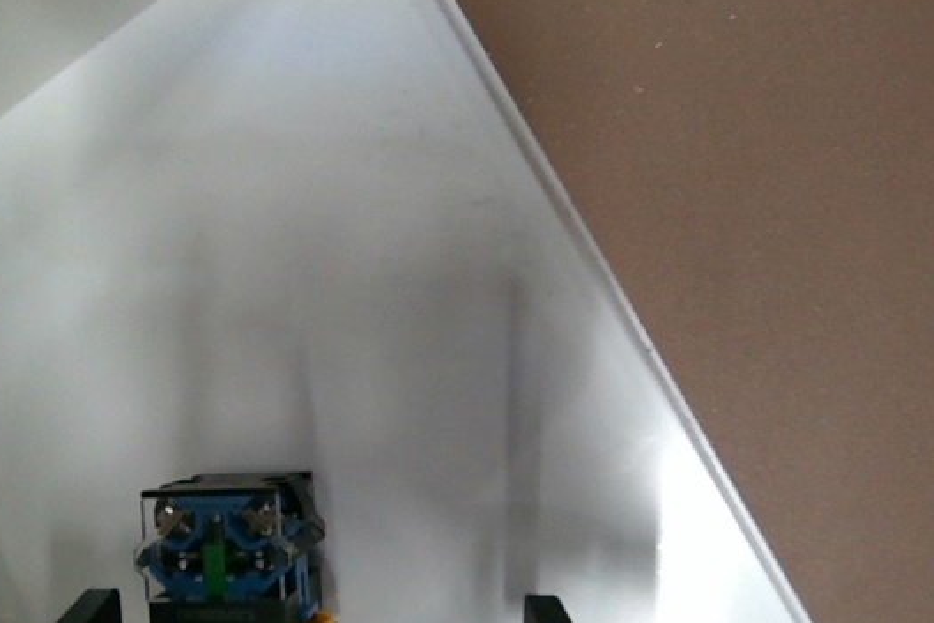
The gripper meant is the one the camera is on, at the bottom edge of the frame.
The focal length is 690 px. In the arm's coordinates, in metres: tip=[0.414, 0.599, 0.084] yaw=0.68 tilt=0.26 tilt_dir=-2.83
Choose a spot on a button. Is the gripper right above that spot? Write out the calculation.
Button: at (229, 616)
Going straight down, the gripper lands at: (329, 611)
Gap right in the image ≈ -0.016 m
Gap up in the image ≈ 0.005 m
Image right, in the arm's axes = (cos(yaw), sin(yaw)) = (cos(0.68), sin(0.68)) = (0.778, 0.629)
Image up, in the arm's axes = (-sin(yaw), cos(yaw)) = (-0.629, 0.778)
Move = gap right * image right + gap up * image up = -0.016 * (0.778, 0.629) + 0.005 * (-0.629, 0.778) = (-0.016, -0.006) m
New position = tip + move = (0.414, 0.599) + (-0.016, -0.006) = (0.398, 0.593) m
Distance to move = sqrt((-0.016)^2 + (-0.006)^2) = 0.017 m
Lined up (within 0.02 m)? 0.017 < 0.02, so yes
